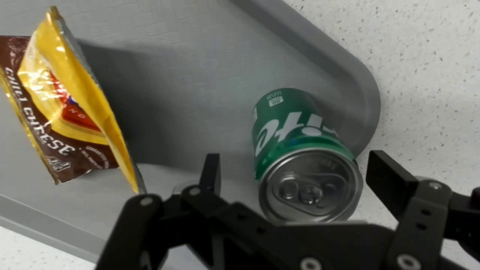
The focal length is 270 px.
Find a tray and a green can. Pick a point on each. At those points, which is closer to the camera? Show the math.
Tray: at (195, 74), depth ≈ 22.0 cm
Green can: at (296, 150), depth ≈ 13.3 cm
Comparison: 13.3 < 22.0
Closer to the camera: green can
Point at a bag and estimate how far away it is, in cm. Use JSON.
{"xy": [63, 119], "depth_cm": 18.9}
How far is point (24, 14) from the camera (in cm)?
19.9
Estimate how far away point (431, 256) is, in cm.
7.1
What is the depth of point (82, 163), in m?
0.212
